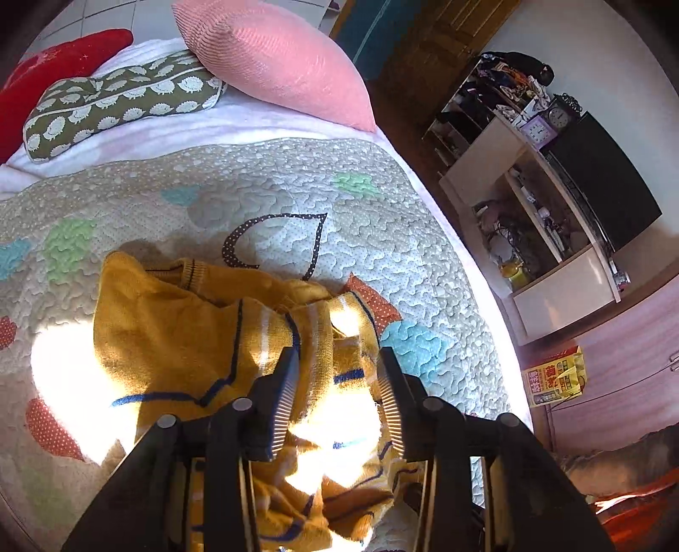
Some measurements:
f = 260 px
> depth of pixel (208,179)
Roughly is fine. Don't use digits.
two hundred eighty-nine millimetres
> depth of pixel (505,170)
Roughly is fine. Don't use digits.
one thousand one hundred twenty-six millimetres
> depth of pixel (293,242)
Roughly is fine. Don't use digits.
two hundred ninety-six millimetres
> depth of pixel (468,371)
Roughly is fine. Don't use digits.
three hundred six millimetres
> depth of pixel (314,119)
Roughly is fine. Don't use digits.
four hundred fifty-five millimetres
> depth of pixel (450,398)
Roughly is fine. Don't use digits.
two hundred seventy-nine millimetres
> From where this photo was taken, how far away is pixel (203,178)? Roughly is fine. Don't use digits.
two hundred eighty-eight millimetres
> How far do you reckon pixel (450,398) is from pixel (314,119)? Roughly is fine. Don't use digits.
five hundred forty-two millimetres
